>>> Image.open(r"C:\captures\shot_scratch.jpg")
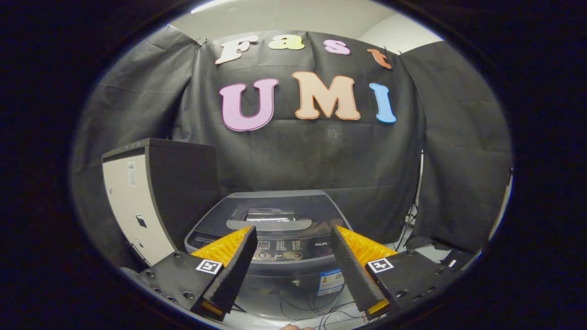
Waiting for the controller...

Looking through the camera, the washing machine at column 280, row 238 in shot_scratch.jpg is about 286 millimetres away.
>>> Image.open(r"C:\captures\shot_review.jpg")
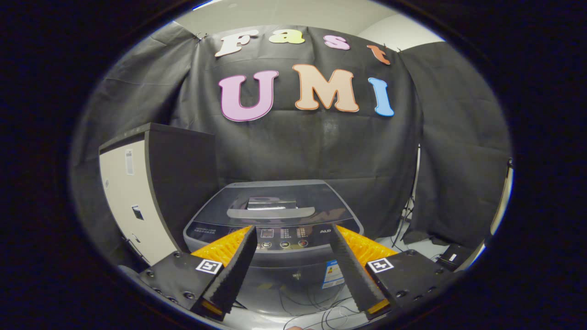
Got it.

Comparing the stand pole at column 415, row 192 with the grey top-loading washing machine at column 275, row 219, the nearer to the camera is the grey top-loading washing machine.
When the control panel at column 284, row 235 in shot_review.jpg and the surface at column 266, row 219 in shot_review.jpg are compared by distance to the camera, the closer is the control panel at column 284, row 235 in shot_review.jpg.
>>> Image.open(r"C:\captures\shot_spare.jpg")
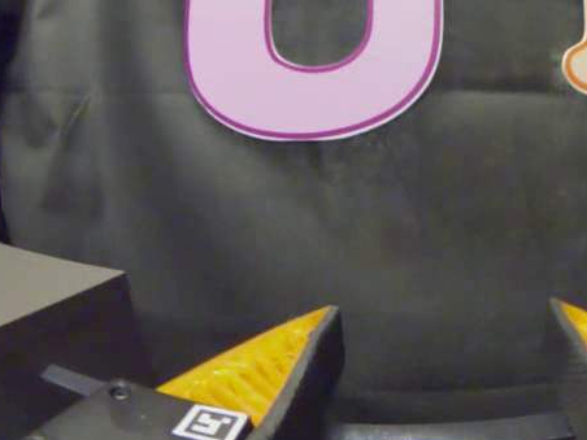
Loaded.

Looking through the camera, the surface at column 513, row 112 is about 327 millimetres away.
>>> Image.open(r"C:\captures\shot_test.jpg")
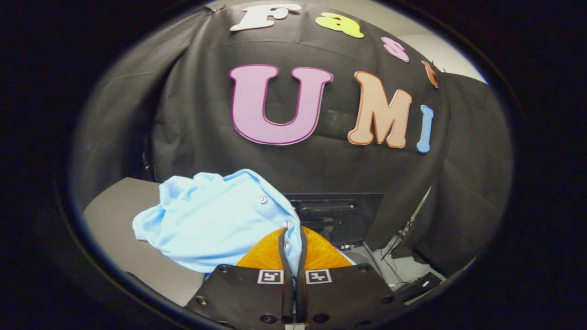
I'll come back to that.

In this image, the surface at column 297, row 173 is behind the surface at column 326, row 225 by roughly 173 millimetres.
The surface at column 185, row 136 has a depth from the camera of 435 millimetres.
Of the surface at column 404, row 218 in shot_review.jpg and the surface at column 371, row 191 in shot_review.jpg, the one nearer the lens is the surface at column 371, row 191 in shot_review.jpg.
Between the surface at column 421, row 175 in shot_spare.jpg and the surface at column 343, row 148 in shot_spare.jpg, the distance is 79 millimetres.
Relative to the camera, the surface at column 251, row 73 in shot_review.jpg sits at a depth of 593 millimetres.
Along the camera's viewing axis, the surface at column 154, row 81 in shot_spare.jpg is 455 millimetres out.
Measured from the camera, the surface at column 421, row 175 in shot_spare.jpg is 374 millimetres away.
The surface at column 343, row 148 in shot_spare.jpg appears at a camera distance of 393 millimetres.
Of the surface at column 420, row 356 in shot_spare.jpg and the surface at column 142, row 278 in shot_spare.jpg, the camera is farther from the surface at column 142, row 278 in shot_spare.jpg.
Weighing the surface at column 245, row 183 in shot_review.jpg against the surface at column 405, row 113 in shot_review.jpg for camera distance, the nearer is the surface at column 245, row 183 in shot_review.jpg.
